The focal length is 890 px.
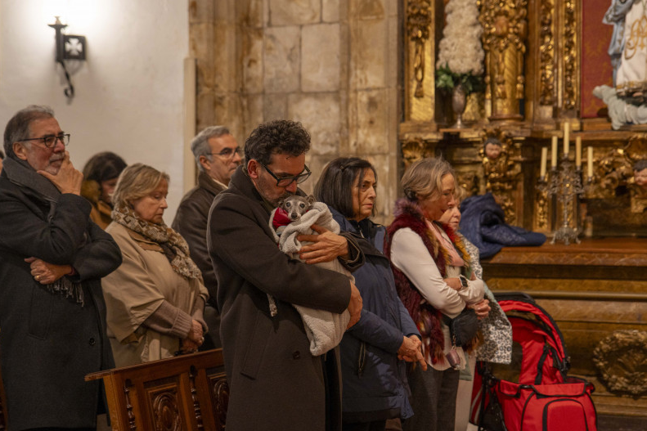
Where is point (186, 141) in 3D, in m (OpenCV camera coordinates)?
(-1.07, -0.57, 6.96)

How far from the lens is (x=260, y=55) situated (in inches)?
276

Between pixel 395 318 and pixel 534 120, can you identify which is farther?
pixel 534 120

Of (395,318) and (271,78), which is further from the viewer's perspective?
(271,78)

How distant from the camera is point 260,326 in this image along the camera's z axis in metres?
2.81

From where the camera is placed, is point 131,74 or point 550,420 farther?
point 131,74

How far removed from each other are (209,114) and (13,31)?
2.07 metres

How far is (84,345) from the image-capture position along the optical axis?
3353 millimetres

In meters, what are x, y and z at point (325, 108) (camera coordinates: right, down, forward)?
(0.02, -0.82, 6.85)

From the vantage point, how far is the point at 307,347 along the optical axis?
2.83 meters

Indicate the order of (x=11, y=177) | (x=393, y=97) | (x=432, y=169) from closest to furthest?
(x=11, y=177) → (x=432, y=169) → (x=393, y=97)

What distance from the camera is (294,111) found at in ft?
22.6

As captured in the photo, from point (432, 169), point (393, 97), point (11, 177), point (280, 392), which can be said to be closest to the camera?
point (280, 392)

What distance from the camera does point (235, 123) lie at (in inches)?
273

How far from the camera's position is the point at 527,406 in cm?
420

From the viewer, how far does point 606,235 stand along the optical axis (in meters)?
6.59

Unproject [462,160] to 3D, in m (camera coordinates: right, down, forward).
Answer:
(1.05, -0.42, 6.80)

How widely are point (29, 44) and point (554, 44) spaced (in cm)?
431

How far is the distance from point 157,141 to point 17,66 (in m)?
1.53

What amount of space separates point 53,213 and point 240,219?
927 mm

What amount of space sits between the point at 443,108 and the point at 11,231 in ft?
14.1

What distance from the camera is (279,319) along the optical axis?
2814 mm

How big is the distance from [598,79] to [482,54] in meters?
0.88
